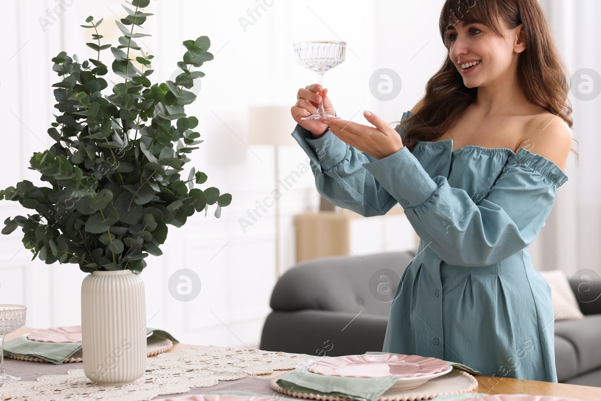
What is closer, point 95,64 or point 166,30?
point 95,64

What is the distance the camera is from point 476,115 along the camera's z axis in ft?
5.91

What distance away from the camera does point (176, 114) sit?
1.30m

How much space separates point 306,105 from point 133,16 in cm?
45

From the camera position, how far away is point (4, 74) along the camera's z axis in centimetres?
382

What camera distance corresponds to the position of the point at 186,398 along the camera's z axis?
44.7 inches

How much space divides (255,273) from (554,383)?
415 cm

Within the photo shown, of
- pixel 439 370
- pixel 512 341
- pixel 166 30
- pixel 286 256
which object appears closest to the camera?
pixel 439 370

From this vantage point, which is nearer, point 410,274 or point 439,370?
point 439,370

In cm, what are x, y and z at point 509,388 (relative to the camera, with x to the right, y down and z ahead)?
(34, 30, 127)

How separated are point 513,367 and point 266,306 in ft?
13.2

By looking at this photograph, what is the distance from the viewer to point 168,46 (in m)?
4.67

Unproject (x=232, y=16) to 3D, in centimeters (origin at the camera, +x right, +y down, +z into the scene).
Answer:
(-45, -122, 512)

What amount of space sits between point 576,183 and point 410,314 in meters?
4.24

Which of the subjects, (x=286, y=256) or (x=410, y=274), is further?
(x=286, y=256)

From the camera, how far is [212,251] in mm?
5060

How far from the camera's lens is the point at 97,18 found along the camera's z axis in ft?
13.5

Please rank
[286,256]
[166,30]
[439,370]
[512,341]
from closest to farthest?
[439,370], [512,341], [166,30], [286,256]

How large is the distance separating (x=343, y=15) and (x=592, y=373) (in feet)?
11.3

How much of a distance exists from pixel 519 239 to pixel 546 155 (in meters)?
0.23

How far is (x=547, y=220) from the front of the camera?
5.60 meters

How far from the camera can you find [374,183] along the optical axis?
180 centimetres

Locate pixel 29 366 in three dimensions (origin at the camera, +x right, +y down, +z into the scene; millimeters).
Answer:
(-525, 321, 1506)
